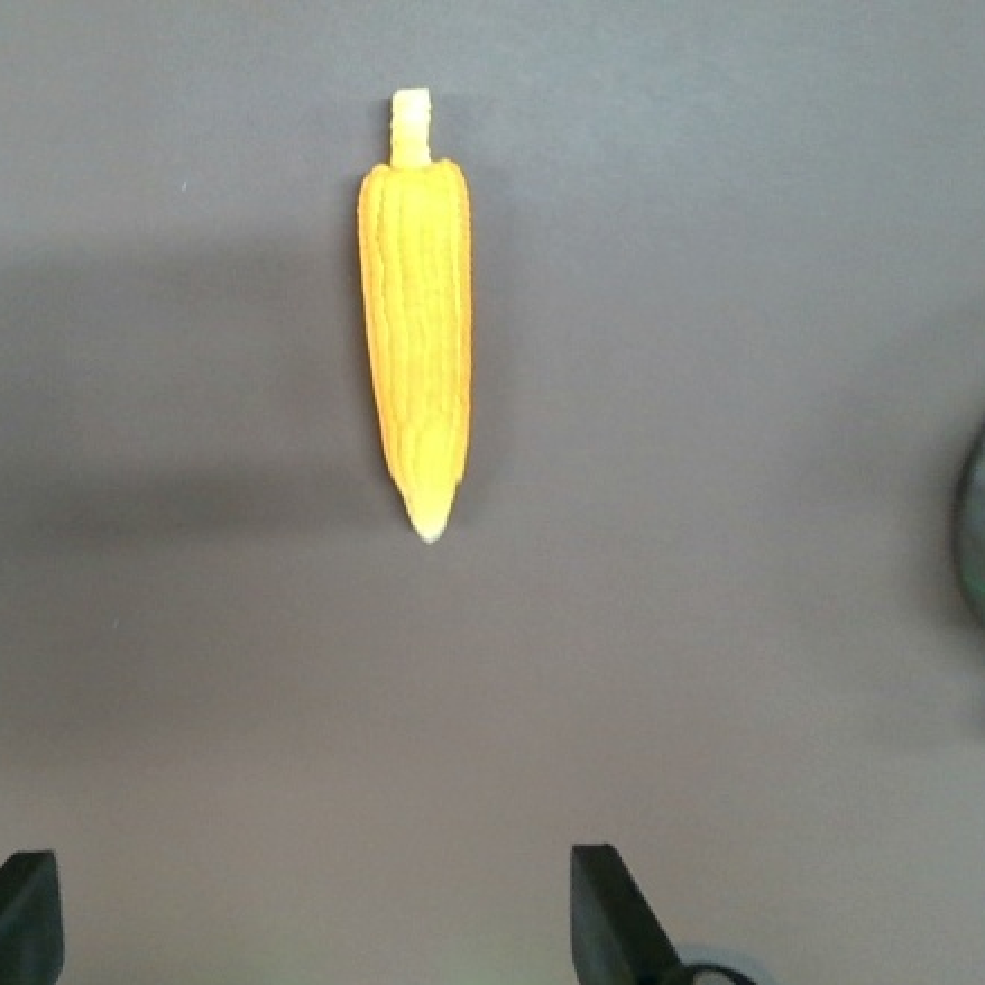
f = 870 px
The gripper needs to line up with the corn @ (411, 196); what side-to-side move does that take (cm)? Right by 2.8 cm
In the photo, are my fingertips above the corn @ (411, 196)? No
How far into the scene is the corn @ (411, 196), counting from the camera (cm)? 36.9 cm
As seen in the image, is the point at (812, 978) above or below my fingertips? Below
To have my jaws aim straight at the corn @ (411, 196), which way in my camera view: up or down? Up
